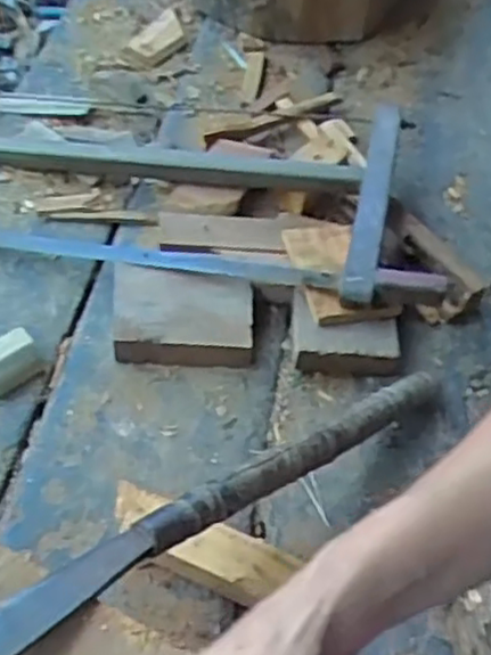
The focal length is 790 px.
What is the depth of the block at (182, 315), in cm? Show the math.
Opposite edges: (113, 315), (252, 315)
Real size ≈ 14.6 cm
Size in the image = 252 - 113 = 139 px
Depth = focal length * real size / size in the image = 790 * 14.6 / 139 = 83.0 cm
